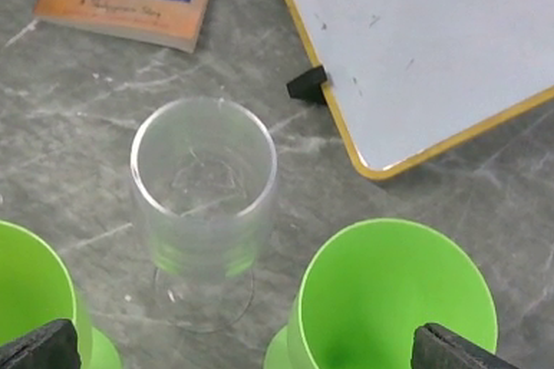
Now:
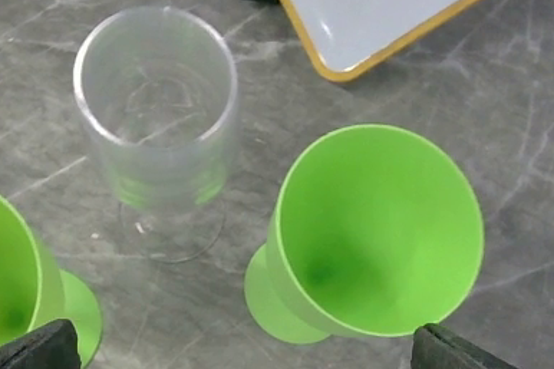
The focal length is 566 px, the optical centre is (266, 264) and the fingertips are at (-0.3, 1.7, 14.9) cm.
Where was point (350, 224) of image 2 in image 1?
[370, 312]
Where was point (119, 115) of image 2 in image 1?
[167, 189]
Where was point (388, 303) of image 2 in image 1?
out of view
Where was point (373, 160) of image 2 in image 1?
[396, 252]
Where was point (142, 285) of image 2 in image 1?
[166, 350]
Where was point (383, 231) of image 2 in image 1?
[402, 323]
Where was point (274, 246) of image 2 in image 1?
[296, 325]
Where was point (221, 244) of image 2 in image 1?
[246, 320]
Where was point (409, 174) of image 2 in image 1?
[430, 269]
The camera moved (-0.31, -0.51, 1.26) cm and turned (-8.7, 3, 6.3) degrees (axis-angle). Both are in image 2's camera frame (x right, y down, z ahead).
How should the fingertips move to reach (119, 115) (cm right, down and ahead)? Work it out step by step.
Same point in image 1: (167, 189)
Lens distortion: small
Without the rotation = (167, 189) rotated by (8.7, -3, -6.3) degrees = (120, 112)
Disparity in y = 112 − 115 = -3 px, too small to triangulate
Depth ≈ 22.0 cm
Right of the camera = (x − centre x) × depth ÷ focal length = (119 − 266) × 22.0 ÷ 566 = -5.7 cm
Down from the camera = (y − centre y) × depth ÷ focal length = (115 − 264) × 22.0 ÷ 566 = -5.8 cm
Offset = (right, down, depth) − fingertips = (-5.7, -5.8, 22.0) − (-0.3, 1.7, 14.9) = (-5.4, -7.5, 7.1) cm
Between the fingers? no
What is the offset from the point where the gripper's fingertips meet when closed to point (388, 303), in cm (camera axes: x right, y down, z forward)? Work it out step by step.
Same point in image 1: out of view, so can't triangulate
Depth ≈ 27.4 cm
Right of the camera = (x − centre x) × depth ÷ focal length = (388 − 266) × 27.4 ÷ 566 = 5.9 cm
Down from the camera = (y − centre y) × depth ÷ focal length = (303 − 264) × 27.4 ÷ 566 = 1.9 cm
Offset = (right, down, depth) − fingertips = (5.9, 1.9, 27.4) − (-0.3, 1.7, 14.9) = (6.2, 0.2, 12.5) cm
Between the fingers? no
